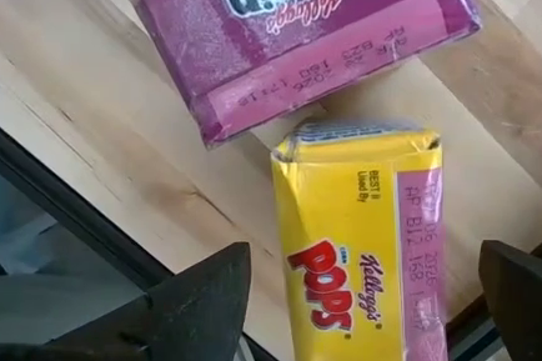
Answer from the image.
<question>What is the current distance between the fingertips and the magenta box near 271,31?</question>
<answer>6 centimetres.</answer>
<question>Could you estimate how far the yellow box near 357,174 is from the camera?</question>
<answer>10 centimetres.</answer>
